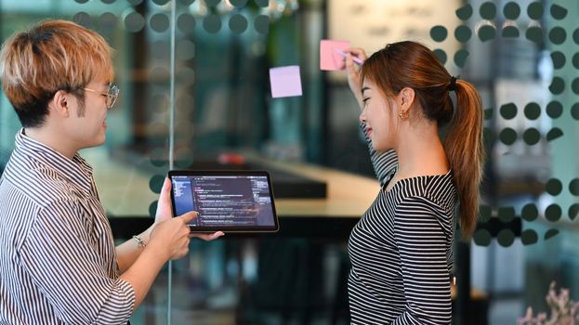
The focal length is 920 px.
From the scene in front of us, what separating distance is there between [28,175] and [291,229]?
137 centimetres

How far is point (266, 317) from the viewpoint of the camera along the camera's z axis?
385 centimetres

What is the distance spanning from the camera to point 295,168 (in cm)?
473

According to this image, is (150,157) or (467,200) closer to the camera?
(467,200)

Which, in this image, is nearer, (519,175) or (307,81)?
(519,175)

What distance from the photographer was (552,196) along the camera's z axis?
304 centimetres

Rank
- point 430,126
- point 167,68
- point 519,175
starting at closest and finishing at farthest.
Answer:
point 430,126 → point 167,68 → point 519,175

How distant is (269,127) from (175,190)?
514 centimetres

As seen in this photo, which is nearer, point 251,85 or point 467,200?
point 467,200

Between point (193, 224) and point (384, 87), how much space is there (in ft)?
1.71

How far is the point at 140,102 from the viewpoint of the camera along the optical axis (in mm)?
7320

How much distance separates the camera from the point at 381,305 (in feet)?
6.64

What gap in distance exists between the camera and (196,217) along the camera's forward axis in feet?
6.83

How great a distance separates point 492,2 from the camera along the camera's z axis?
2988 millimetres

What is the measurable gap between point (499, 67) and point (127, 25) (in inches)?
88.9

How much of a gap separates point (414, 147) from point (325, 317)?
191 cm

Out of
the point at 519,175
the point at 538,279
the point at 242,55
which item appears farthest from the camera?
the point at 242,55

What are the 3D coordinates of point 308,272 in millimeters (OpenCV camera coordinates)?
(80, 473, 3967)

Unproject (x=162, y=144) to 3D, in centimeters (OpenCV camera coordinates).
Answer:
(-40, -6, 290)

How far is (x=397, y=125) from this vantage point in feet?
6.61

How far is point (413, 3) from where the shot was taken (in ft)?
14.9

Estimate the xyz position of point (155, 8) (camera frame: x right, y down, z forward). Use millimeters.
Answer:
(-412, -474, 2850)

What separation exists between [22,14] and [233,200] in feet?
5.10
